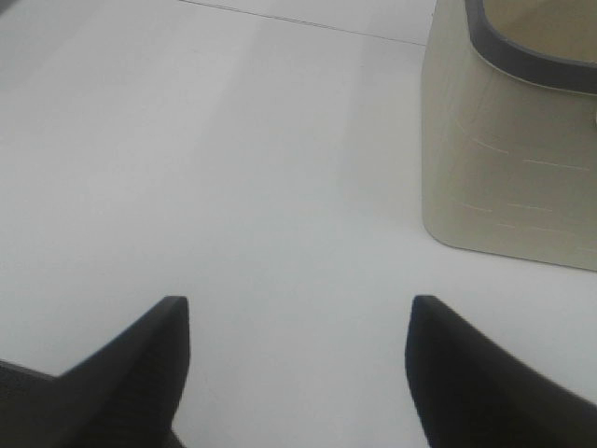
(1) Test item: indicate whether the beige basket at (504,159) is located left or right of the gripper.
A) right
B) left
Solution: A
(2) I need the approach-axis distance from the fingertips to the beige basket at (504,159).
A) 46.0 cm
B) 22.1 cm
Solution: B
